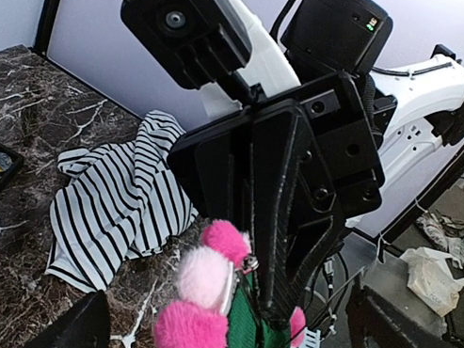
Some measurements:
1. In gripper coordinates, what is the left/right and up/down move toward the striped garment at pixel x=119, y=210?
left: 146 mm; down: 184 mm
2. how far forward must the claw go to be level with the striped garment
303 mm
